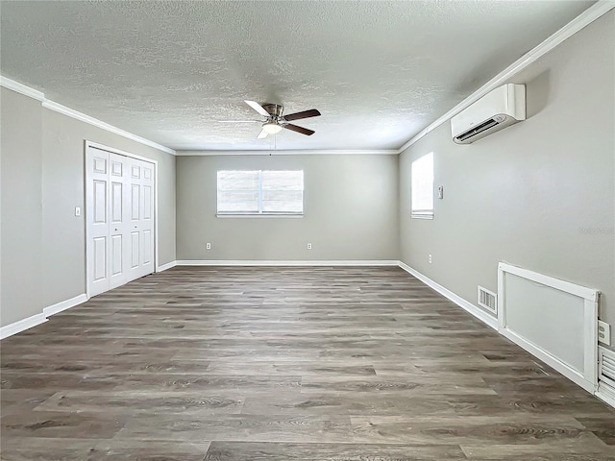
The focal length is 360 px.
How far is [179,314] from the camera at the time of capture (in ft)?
13.4

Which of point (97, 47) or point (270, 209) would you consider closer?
point (97, 47)

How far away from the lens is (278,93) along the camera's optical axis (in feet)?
12.3

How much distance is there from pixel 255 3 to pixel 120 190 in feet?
14.3

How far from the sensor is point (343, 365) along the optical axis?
2686 mm

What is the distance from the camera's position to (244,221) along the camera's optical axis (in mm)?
7703

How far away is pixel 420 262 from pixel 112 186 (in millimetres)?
4988

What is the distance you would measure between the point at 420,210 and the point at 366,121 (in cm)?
196

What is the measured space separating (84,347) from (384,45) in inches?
135

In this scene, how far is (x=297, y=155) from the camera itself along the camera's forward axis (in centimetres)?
761

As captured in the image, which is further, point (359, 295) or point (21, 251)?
point (359, 295)

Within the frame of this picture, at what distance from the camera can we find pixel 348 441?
1.79 metres

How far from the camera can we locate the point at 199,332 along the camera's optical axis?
3.44 metres

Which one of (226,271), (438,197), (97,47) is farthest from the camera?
(226,271)

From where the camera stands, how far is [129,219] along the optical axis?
19.1 ft

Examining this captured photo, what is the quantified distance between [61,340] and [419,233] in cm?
513

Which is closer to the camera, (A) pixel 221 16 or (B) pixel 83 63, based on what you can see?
(A) pixel 221 16

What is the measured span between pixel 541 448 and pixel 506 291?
1754 millimetres

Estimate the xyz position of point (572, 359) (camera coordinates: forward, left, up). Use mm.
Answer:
(2424, -1766, -862)

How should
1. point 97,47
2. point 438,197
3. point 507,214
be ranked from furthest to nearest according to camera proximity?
point 438,197, point 507,214, point 97,47

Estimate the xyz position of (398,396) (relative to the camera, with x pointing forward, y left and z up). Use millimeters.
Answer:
(2223, -556, -1014)

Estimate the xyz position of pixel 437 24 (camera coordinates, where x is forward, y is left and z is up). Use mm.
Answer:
(2387, -855, 1354)

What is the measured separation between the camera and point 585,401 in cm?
214
